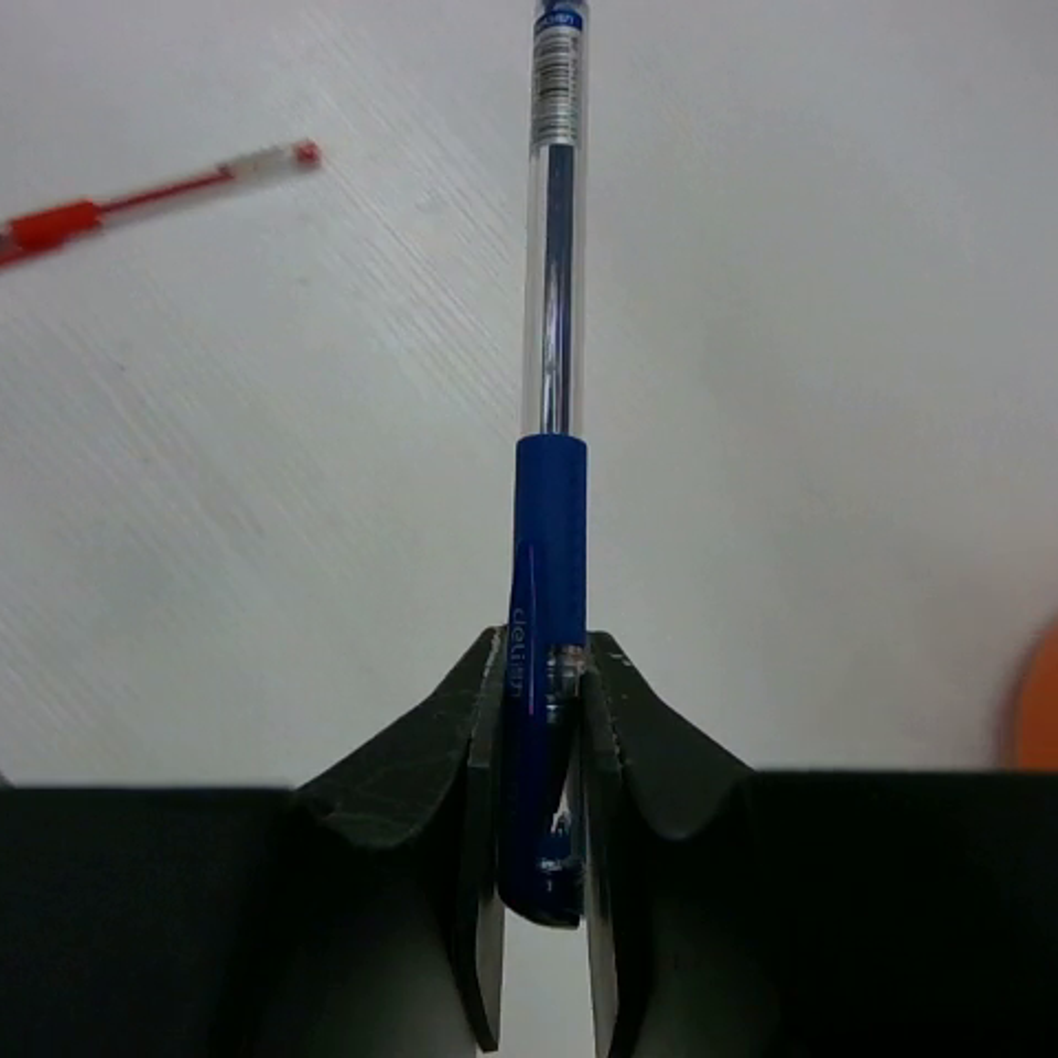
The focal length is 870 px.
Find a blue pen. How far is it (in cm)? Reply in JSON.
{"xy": [538, 838], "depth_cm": 11.5}
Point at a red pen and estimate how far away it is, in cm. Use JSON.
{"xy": [25, 236], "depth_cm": 31.1}
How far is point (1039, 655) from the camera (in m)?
0.346
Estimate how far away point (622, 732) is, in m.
0.095
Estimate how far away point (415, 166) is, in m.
0.337
